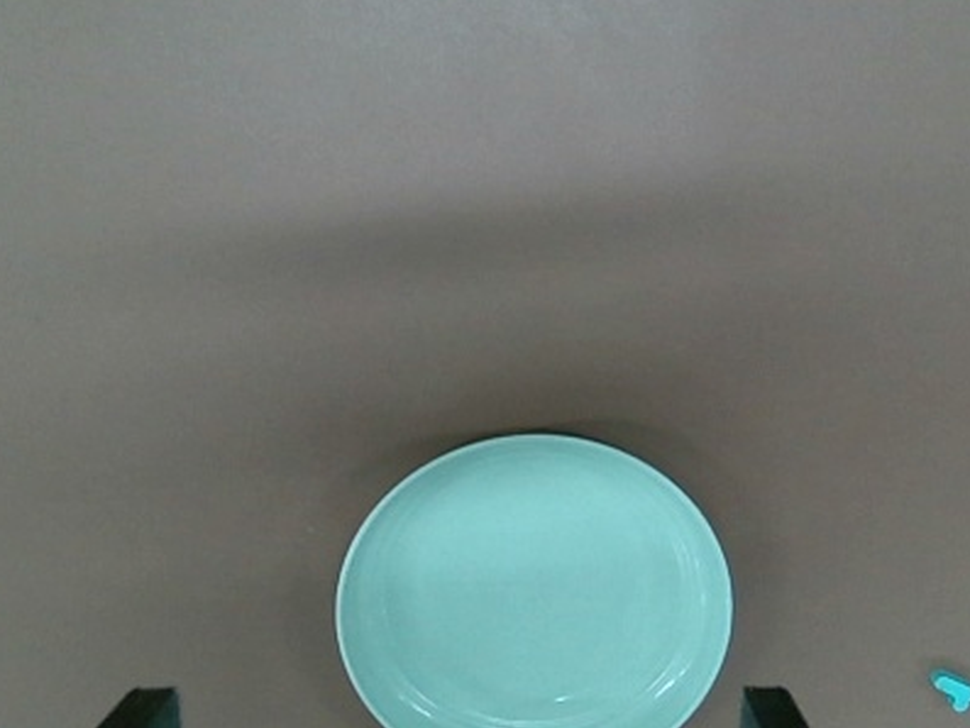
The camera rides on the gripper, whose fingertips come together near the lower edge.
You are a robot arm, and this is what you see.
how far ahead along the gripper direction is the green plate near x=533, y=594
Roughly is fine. 32cm
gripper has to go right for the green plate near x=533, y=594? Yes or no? yes
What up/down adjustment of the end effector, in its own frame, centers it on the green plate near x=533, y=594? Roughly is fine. down: 9cm
